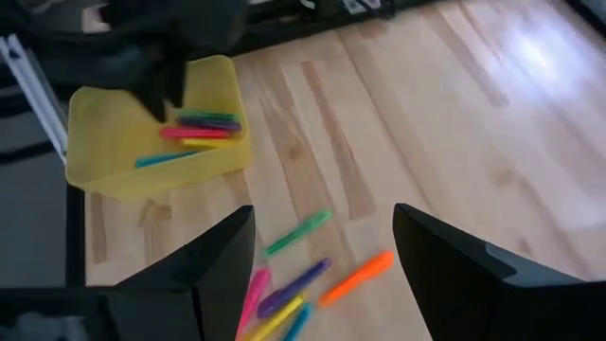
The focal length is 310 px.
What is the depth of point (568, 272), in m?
0.307
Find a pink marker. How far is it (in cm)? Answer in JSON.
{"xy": [259, 280], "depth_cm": 31.1}
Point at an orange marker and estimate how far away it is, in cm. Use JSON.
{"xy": [382, 261], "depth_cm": 31.4}
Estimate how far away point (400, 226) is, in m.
0.105
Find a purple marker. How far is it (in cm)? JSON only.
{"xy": [282, 295], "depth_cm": 30.3}
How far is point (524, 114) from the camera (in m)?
0.387
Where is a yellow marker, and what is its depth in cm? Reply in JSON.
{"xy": [278, 320], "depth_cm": 29.3}
